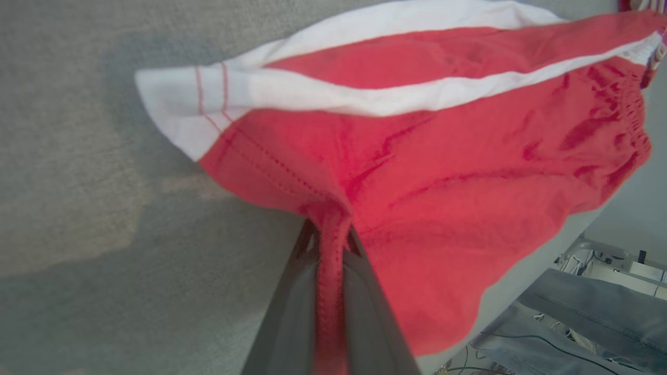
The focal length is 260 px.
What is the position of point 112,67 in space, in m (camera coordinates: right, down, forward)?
(-0.082, -0.043, 0.093)

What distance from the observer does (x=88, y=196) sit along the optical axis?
0.314 feet

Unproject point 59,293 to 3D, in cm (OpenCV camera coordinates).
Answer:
(-10.8, 4.4, 9.6)

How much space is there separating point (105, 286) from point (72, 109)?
0.07 m

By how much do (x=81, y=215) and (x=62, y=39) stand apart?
2.54 inches

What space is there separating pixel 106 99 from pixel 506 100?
21.6 centimetres

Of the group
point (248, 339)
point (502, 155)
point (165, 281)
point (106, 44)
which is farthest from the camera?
point (502, 155)

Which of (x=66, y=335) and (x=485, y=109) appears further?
(x=485, y=109)

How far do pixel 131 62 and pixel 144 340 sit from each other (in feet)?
0.39

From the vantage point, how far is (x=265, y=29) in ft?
0.38

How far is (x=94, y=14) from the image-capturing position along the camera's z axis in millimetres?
88

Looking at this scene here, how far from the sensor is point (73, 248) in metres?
0.10

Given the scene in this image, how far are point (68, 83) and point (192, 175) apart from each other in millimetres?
53

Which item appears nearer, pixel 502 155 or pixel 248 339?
pixel 248 339

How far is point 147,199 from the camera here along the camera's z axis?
105mm

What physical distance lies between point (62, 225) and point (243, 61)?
0.10 meters

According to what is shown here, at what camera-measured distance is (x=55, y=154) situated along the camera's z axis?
0.293ft

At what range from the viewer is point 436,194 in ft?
0.49

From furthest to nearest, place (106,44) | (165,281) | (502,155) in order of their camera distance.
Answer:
(502,155) → (165,281) → (106,44)

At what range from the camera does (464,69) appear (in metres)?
0.14

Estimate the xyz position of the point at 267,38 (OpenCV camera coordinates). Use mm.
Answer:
(-29, -65, 116)

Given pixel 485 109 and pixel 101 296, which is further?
pixel 485 109

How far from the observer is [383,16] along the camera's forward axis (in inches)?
4.84
